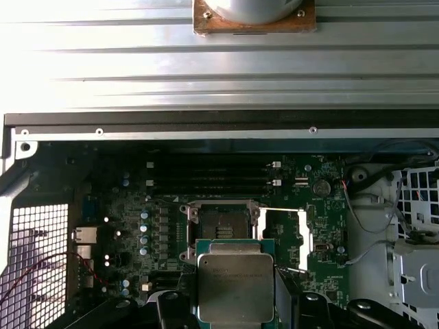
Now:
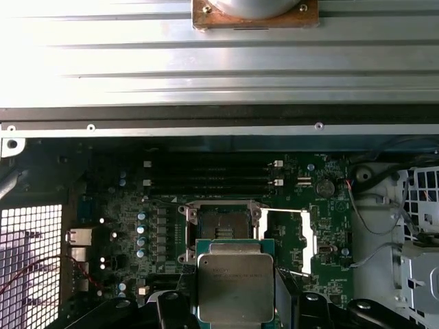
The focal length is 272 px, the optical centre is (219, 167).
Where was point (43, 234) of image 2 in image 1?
[51, 232]
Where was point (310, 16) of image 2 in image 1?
[307, 21]
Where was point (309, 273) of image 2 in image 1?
[305, 269]
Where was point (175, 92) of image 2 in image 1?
[176, 95]
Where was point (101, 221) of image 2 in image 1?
[106, 219]
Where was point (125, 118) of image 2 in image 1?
[131, 123]
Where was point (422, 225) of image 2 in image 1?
[415, 223]
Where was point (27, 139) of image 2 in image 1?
[39, 142]
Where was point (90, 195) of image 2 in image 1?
[94, 194]
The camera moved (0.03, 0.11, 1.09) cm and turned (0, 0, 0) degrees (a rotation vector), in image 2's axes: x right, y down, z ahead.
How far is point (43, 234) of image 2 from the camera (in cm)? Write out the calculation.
Match in image 1: (51, 232)
Lens distortion: small
With the camera's turn undone = (51, 232) rotated by (0, 0, 0) degrees = (51, 232)
Parallax in x = 51 − 43 = 8 px, too small to triangulate
Depth ≈ 24.6 cm
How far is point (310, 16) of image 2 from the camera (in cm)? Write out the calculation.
Match in image 1: (307, 21)
Lens distortion: small
With the camera's turn undone = (307, 21) rotated by (0, 0, 0) degrees = (307, 21)
Parallax in y = 21 − 16 = 5 px, too small to triangulate
Depth ≈ 33.4 cm
